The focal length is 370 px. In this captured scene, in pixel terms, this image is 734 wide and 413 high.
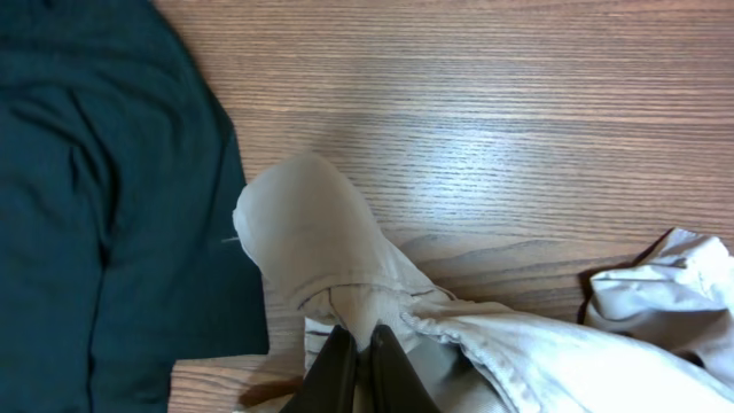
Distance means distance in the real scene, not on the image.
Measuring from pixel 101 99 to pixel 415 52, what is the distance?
23.4 cm

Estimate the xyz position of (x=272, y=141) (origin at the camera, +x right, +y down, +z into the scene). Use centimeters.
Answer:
(-7.5, -5.2, 29.2)

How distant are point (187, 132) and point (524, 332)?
27.8 cm

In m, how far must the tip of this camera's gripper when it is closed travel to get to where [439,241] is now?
0.206

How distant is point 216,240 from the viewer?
29.2 cm

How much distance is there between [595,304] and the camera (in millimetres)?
288

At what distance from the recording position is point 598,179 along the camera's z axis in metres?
0.285

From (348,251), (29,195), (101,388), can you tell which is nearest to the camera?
(348,251)

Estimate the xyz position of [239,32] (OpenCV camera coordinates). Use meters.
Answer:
(-0.100, -0.136, 0.287)

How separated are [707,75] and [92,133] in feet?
1.505

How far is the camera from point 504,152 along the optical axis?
11.26 inches

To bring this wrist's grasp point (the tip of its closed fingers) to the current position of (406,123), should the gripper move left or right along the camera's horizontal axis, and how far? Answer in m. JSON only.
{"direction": "right", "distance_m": 0.030}

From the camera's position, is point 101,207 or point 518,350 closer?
point 518,350

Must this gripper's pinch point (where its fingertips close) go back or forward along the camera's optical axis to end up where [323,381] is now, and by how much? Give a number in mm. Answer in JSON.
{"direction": "back", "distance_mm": 32}

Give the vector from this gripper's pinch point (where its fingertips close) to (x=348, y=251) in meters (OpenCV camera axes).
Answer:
(-0.006, -0.019, 0.032)

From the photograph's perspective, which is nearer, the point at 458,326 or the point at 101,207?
the point at 458,326

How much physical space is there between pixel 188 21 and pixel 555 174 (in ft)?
1.013

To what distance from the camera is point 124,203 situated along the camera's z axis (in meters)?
0.284

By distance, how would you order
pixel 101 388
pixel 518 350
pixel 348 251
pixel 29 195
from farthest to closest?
1. pixel 101 388
2. pixel 29 195
3. pixel 518 350
4. pixel 348 251

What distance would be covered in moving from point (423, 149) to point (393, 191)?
39mm

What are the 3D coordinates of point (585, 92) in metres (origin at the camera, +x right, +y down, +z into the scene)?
(0.165, -0.087, 0.280)

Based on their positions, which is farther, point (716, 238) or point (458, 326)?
point (716, 238)

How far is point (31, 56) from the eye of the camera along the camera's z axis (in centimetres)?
26.2

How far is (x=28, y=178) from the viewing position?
0.266 metres

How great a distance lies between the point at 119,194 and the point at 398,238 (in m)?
0.218

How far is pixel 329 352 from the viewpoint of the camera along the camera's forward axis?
0.075 meters

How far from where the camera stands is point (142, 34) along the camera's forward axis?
266mm
